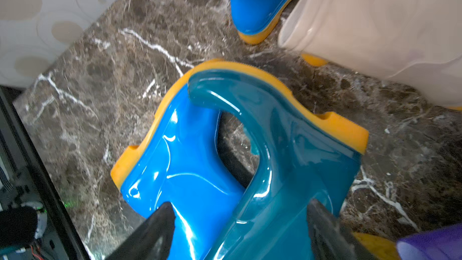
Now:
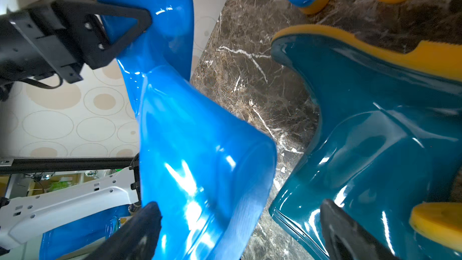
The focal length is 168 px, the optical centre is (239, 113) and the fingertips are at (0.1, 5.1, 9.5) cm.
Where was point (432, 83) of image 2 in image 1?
[339, 147]
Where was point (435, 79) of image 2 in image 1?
[342, 145]
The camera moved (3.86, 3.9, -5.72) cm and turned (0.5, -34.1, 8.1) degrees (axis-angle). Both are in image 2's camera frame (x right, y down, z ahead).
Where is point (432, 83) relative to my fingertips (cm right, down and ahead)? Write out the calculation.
In image 1: (339, 147)
Lens distortion: small
Without the rotation = (339, 147) rotated by (-0.5, 34.1, -8.1) degrees = (610, 143)
Shift in x = 610 - 432 = 178 px
Pixels from centre = 610 - 239 = 371 px
Depth = (focal length × move right - pixels from centre × move ahead) / shift = (168 × 3.86 - 371 × (-5.72)) / 178 = (648.48 - (-2122.12)) / 178 = 2770.6 / 178 = 15.6 cm
Right of the camera ≈ 18.0 cm
Down from the camera ≈ -2.5 cm
From the fingertips = (right, down, depth) - fingertips = (18.0, -2.5, 15.6) - (0.1, 5.1, 9.5) = (17.9, -7.6, 6.1) cm
If I closed now, would that point be between the fingertips? no
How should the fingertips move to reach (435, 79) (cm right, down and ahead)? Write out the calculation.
In image 1: (342, 145)
Lens distortion: small
Without the rotation = (342, 145) rotated by (-0.5, 34.1, -8.1) degrees = (622, 139)
Shift in x = 622 - 435 = 187 px
Pixels from centre = 622 - 239 = 383 px
Depth = (focal length × move right - pixels from centre × move ahead) / shift = (168 × 3.86 - 383 × (-5.72)) / 187 = (648.48 - (-2190.76)) / 187 = 2839.24 / 187 = 15.2 cm
Right of the camera ≈ 17.8 cm
Down from the camera ≈ -2.9 cm
From the fingertips = (right, down, depth) - fingertips = (17.8, -2.9, 15.2) - (0.1, 5.1, 9.5) = (17.7, -8.0, 5.7) cm
If I closed now, would that point be between the fingertips? no
